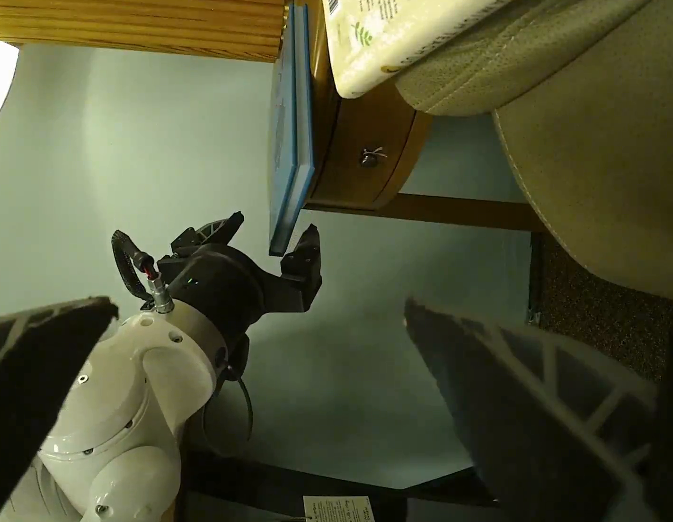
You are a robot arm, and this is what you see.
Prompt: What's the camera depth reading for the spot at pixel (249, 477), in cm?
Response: 82.5 cm

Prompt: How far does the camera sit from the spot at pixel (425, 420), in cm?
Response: 103.9 cm

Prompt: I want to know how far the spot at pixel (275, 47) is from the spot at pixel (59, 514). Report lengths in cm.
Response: 54.3 cm

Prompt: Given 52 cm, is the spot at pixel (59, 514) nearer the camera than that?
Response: yes

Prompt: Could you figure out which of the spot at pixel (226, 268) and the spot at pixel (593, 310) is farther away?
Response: the spot at pixel (593, 310)

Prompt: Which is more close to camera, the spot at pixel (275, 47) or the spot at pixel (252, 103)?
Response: the spot at pixel (275, 47)

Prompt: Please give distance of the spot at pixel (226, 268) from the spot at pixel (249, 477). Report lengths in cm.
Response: 60.0 cm

